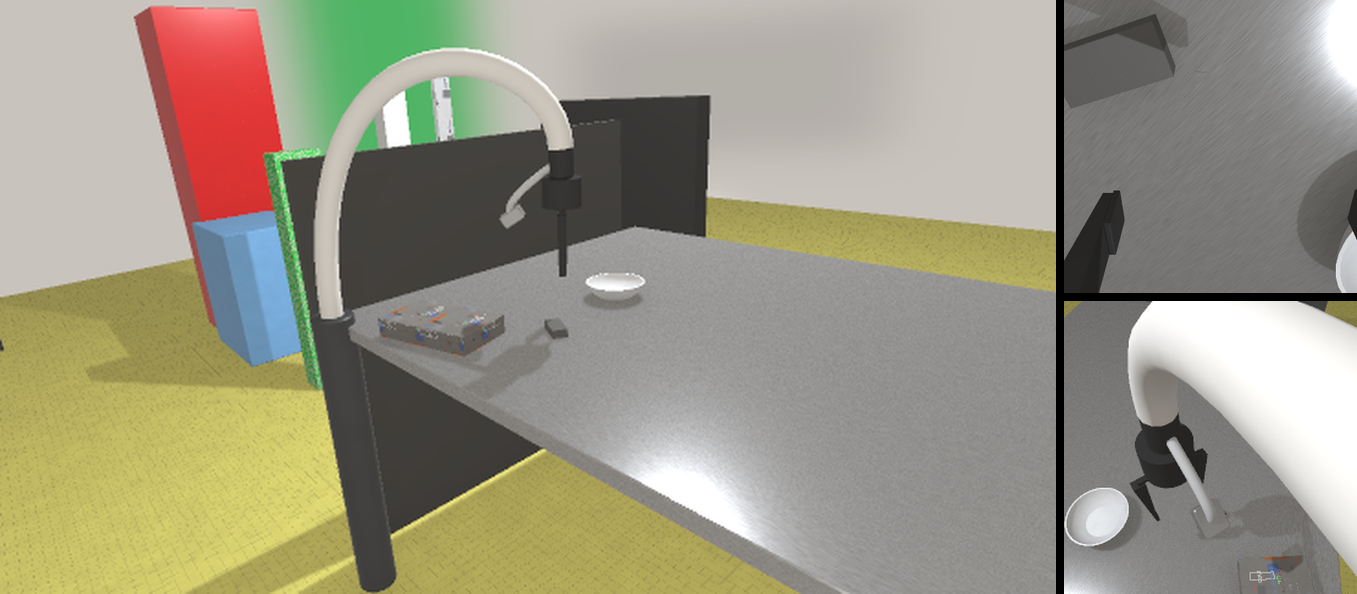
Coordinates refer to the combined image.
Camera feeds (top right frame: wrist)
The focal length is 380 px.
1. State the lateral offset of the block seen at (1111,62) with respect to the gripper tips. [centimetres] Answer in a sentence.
Centering the tool tip on the block seen at (1111,62) calls for a sideways translation of 5.9 centimetres to the left.
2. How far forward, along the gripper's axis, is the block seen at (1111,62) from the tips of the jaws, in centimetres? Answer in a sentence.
Ignoring sideways offset, the block seen at (1111,62) is ahead of the fingertips along the gripper's axis by 9.0 centimetres.
